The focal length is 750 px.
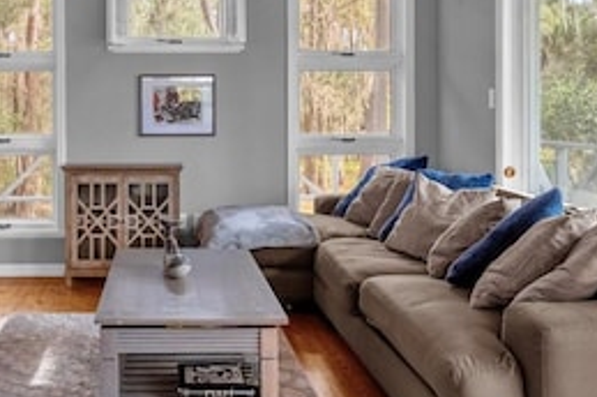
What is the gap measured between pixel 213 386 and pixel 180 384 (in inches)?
4.6

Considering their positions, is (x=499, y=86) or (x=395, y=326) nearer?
(x=395, y=326)

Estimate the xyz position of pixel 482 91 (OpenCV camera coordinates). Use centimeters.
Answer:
(108, -66, 474)

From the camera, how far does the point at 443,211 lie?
156 inches

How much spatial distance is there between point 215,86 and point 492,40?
1786 mm

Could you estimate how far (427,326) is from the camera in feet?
9.07

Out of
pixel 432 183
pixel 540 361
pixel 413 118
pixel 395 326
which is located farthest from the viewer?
pixel 413 118

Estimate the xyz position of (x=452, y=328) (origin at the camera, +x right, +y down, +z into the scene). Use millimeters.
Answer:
(487, 416, 2692)

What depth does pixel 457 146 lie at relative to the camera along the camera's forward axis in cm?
513

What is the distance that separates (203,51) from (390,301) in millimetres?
2612

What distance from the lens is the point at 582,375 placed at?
244 cm

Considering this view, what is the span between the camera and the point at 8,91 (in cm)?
495

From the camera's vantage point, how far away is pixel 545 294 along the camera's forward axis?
8.81 ft

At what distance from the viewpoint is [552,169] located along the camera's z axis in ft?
13.9

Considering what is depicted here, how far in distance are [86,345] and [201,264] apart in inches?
30.9

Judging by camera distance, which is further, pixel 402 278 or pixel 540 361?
pixel 402 278

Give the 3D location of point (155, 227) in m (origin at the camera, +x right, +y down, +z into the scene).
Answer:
(-0.95, 0.19, 4.89)

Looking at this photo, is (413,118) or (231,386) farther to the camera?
(413,118)

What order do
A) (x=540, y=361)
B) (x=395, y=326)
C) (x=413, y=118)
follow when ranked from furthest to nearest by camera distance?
(x=413, y=118)
(x=395, y=326)
(x=540, y=361)

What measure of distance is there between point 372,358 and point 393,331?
15.3 inches

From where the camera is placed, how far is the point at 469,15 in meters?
4.87

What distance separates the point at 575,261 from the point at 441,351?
557 mm

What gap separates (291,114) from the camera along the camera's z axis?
526cm
